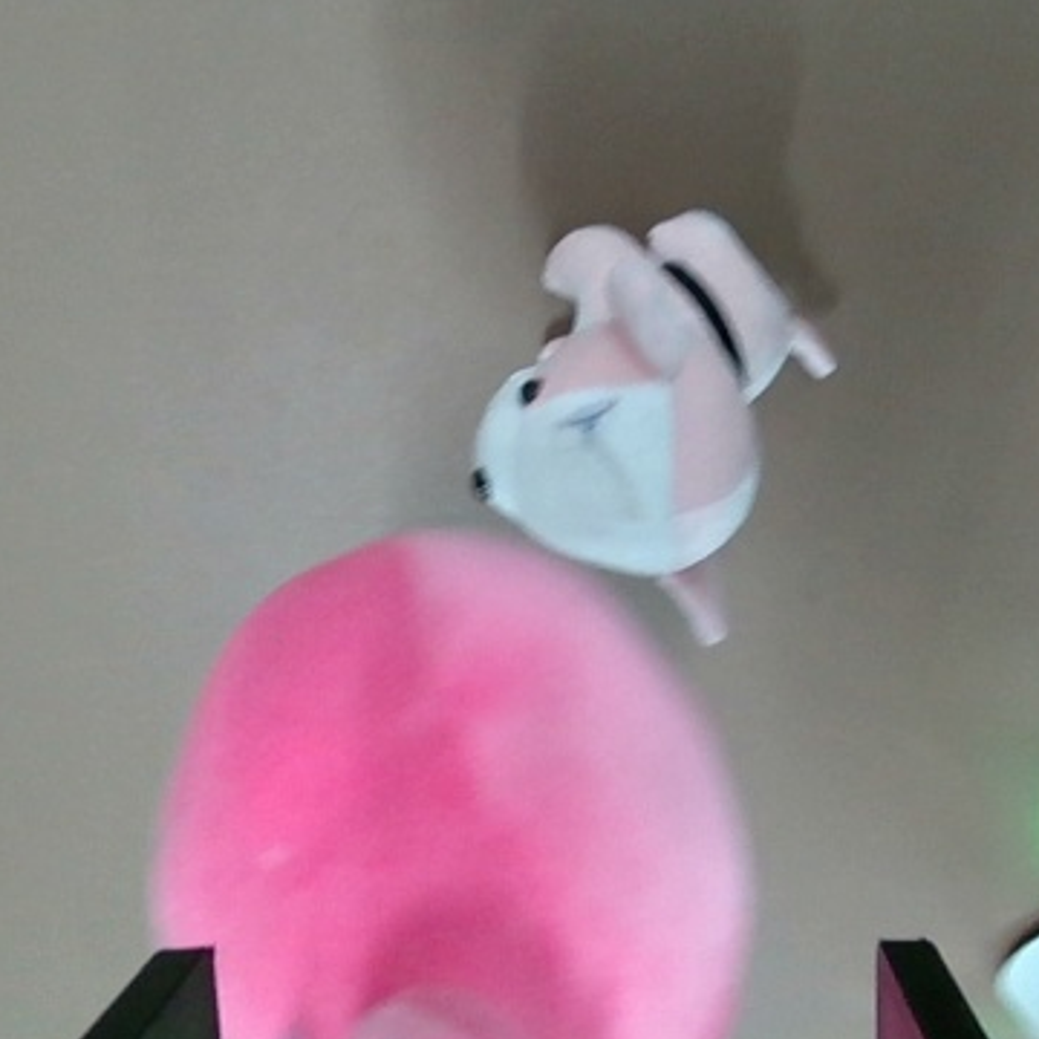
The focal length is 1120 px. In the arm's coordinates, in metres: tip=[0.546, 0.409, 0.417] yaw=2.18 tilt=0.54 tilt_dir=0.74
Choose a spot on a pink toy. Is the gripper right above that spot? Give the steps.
Pink toy: at (619, 445)
Where the gripper would land: (510, 126)
Error right in the picture ≈ 0.035 m
Error up in the picture ≈ -0.077 m
Picture right, in the arm's axes = (cos(yaw), sin(yaw)) = (cos(2.18), sin(2.18)) = (-0.572, 0.820)
Picture up, in the arm's axes = (-sin(yaw), cos(yaw)) = (-0.820, -0.572)
Move = error right × picture right + error up × picture up = 0.035 × (-0.572, 0.820) + (-0.077) × (-0.820, -0.572) = (0.043, 0.073) m
New position = tip + move = (0.546, 0.409) + (0.043, 0.073) = (0.589, 0.482) m
Distance to move = √(0.043² + 0.073²) = 0.085 m
Lined up (within 0.02 m)? 0.085 ≥ 0.02, so no
